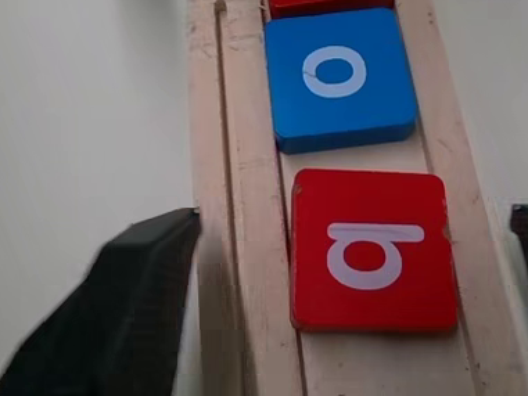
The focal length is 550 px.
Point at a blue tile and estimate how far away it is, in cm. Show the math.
Pixel: (340, 78)
Edges: (269, 88), (409, 72)
Span in the image = √((409 - 269)² + (88 - 72)²) = 141 px
True span ≈ 2.8 cm
Distance from the camera = focal length × true span / span in the image = 550 × 2.8 / 141 = 10.9 cm
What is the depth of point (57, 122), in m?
0.12
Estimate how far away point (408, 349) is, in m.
0.10
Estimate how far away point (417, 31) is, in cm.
11.8
